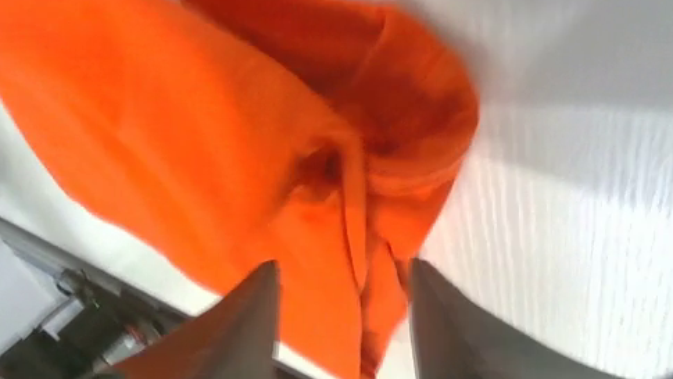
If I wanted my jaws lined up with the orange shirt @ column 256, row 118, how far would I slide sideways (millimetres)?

left: 29

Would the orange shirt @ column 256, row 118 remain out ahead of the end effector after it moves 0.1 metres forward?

Nope.

